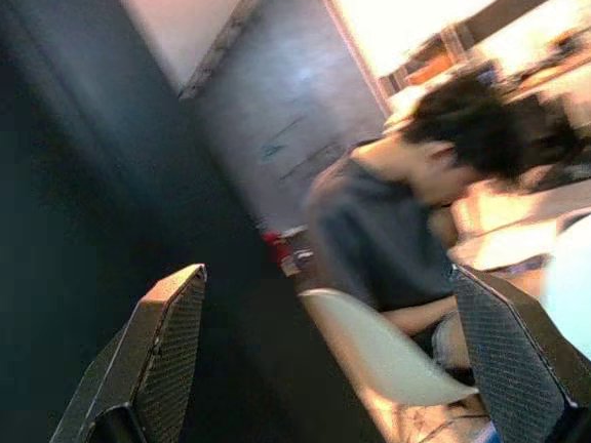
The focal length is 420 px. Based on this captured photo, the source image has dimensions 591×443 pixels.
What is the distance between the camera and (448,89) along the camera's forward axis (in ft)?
2.928

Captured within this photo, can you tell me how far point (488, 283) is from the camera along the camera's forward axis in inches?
3.91

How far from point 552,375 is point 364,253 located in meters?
0.924

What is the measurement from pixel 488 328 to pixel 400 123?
898 mm

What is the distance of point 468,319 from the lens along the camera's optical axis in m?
0.105

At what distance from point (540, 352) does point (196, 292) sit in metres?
0.074

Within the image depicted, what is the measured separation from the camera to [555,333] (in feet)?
0.261

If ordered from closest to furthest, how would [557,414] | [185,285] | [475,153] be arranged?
[557,414] → [185,285] → [475,153]

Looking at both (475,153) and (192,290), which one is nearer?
(192,290)

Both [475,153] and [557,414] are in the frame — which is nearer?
[557,414]

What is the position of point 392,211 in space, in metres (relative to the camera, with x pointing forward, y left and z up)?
(0.980, -0.227, 0.023)

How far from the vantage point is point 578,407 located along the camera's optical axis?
0.211 feet

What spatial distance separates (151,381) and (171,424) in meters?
0.016

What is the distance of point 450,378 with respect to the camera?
3.080 feet

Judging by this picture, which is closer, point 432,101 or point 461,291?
point 461,291

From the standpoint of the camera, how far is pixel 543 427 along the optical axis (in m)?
0.072

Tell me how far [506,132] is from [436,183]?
173 mm

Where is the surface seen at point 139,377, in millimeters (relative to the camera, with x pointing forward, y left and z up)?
(70, 27, -27)

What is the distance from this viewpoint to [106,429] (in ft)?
0.211

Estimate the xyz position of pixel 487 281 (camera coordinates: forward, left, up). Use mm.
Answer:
(101, -47, -15)

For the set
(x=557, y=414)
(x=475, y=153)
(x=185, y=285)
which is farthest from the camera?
(x=475, y=153)

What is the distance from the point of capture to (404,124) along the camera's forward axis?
0.927m
